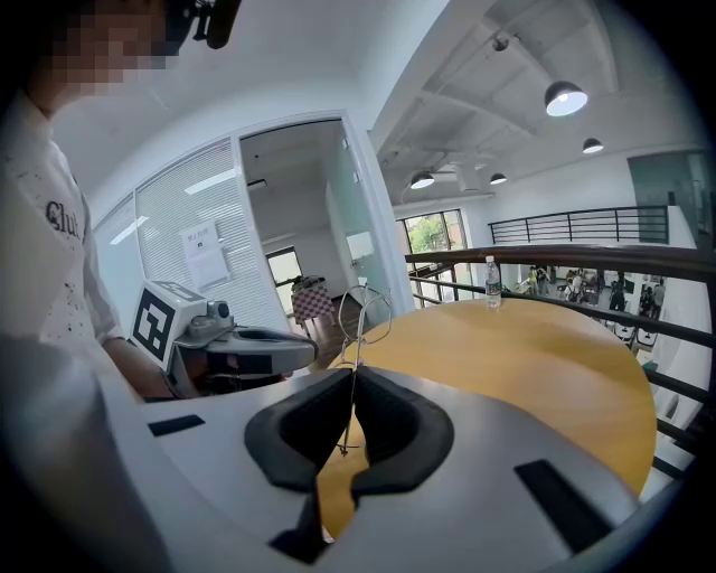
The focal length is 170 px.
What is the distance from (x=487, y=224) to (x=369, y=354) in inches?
301.55

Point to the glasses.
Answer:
[357, 340]

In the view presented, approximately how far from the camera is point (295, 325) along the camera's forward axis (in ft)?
11.53

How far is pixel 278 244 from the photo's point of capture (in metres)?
3.98

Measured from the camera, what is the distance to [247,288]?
1.14 m

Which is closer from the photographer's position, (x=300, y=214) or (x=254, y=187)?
(x=254, y=187)

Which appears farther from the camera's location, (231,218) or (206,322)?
(231,218)

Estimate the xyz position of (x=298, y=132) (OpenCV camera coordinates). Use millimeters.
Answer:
(-949, -2430, 2114)

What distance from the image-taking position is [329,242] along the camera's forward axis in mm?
4305

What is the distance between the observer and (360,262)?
1.96 metres

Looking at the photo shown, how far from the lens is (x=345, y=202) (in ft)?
5.97

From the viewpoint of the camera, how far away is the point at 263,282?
1162 mm

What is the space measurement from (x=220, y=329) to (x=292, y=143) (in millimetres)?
3391

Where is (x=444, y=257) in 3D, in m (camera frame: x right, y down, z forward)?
(0.614, -0.177, 1.103)

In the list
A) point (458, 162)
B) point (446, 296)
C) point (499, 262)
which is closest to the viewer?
point (499, 262)

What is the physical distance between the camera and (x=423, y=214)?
17.528 ft

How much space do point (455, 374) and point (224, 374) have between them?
521mm

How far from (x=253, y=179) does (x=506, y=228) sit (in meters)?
7.91
